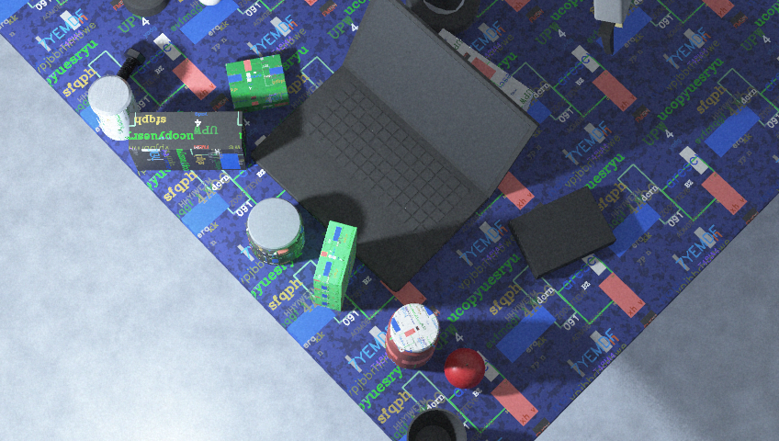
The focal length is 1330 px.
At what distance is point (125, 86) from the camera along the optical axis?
2.023 m

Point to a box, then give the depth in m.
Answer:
[187,141], 2.025 m

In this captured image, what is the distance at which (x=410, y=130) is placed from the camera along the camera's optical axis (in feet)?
7.019

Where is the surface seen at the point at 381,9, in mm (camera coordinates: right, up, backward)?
(-12, 321, -2030)

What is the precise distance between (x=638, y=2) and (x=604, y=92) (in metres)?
0.175

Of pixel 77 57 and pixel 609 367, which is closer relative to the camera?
pixel 77 57

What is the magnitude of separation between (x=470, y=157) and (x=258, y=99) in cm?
35.1

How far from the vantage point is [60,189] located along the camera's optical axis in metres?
3.073

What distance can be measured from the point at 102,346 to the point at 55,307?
0.464 ft

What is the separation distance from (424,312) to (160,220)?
1.280m

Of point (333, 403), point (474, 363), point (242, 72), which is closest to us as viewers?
point (474, 363)

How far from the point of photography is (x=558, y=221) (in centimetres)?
209.1

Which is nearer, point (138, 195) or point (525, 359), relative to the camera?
point (525, 359)

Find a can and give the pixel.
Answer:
[112,106]

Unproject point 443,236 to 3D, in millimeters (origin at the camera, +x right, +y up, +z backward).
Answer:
(84, -25, -2093)

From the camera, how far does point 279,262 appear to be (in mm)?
2058

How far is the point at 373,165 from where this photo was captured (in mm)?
2120

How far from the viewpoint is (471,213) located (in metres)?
2.105

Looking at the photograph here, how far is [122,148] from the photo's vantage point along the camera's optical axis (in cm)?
212.4
